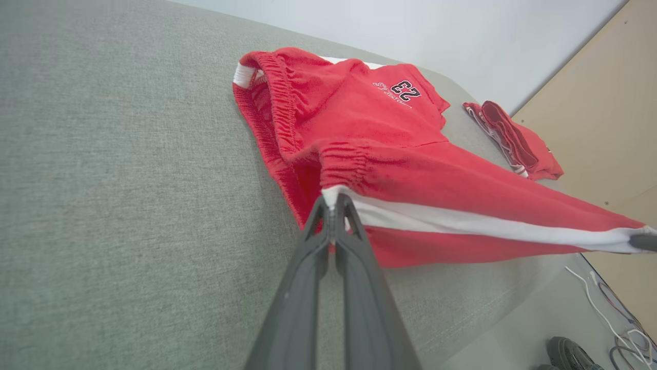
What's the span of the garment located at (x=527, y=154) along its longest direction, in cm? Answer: 16.7 cm
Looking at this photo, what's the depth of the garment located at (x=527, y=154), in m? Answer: 0.385 m
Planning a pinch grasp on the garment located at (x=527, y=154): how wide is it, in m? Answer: 0.052 m
